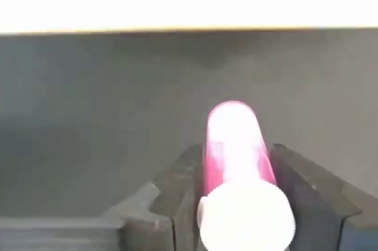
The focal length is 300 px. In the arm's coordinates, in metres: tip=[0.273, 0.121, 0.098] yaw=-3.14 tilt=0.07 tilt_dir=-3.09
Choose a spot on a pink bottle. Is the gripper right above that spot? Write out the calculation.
Pink bottle: at (234, 152)
Spot straight below the gripper: (238, 155)
Gap right in the image: about -0.003 m
Gap up in the image: about 0.007 m
Image right, in the arm's axes = (cos(yaw), sin(yaw)) = (cos(-3.14), sin(-3.14)) = (-1.000, -0.002)
Image up, in the arm's axes = (-sin(yaw), cos(yaw)) = (0.002, -1.000)
Move = gap right * image right + gap up * image up = -0.003 * (-1.000, -0.002) + 0.007 * (0.002, -1.000) = (0.003, -0.007) m
Target = tip + move = (0.273, 0.121) + (0.003, -0.007) = (0.276, 0.114) m
Length of the move = sqrt(0.003^2 + (-0.007)^2) = 0.008 m
Lined up (within 0.02 m)? 0.008 < 0.02, so yes
